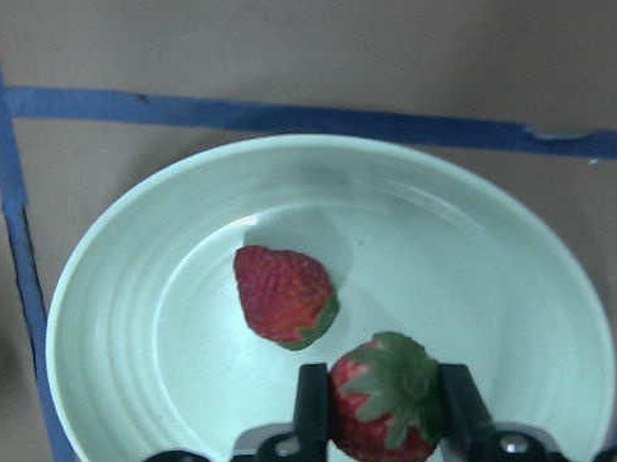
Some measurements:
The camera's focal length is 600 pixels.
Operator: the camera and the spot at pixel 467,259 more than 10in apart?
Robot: No.
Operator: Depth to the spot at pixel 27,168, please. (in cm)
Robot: About 21.1cm from the camera.
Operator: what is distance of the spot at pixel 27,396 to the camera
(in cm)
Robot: The spot at pixel 27,396 sits about 25.5cm away.
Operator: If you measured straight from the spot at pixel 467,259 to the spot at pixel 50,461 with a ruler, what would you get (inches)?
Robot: It's about 8.1in.
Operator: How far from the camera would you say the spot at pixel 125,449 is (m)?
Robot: About 0.237m.
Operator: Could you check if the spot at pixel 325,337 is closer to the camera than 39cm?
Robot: Yes.
